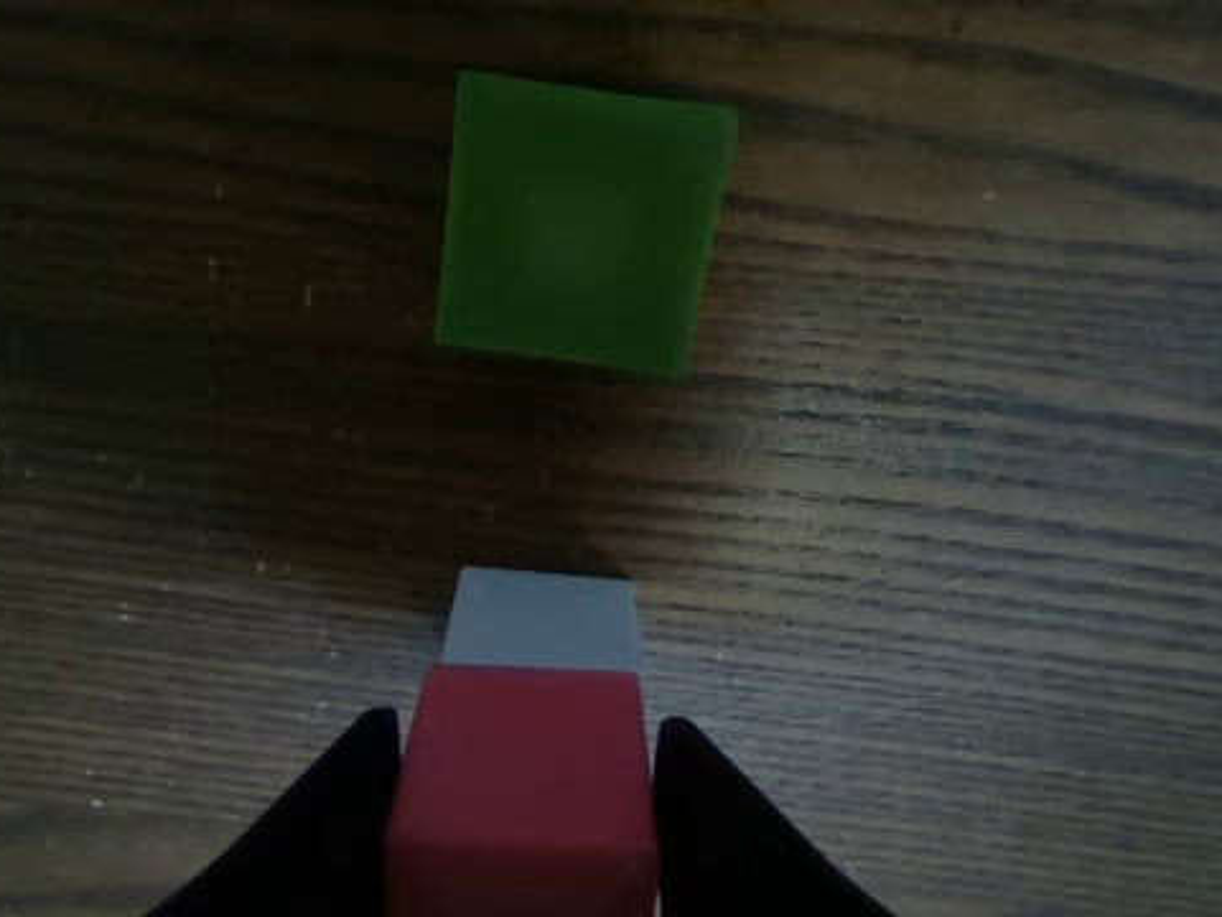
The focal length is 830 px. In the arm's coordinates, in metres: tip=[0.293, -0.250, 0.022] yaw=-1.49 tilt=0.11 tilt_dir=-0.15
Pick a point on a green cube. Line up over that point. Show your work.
Green cube: pixel (589, 169)
Where the gripper would land: (526, 620)
Offset right in the picture ~ 0.007 m
Offset up in the picture ~ 0.066 m
Picture right, in the arm's axes = (cos(yaw), sin(yaw)) = (cos(-1.49), sin(-1.49)) = (0.081, -0.997)
Picture up, in the arm's axes = (-sin(yaw), cos(yaw)) = (0.997, 0.081)
Move = offset right * picture right + offset up * picture up = 0.007 * (0.081, -0.997) + 0.066 * (0.997, 0.081) = (0.066, -0.002) m
Goal = tip + move = (0.293, -0.250) + (0.066, -0.002) = (0.359, -0.252) m
Length of the move = sqrt(0.066**2 + (-0.002)**2) = 0.066 m
Lined up already (within 0.02 m)? 0.066 >= 0.02, so no
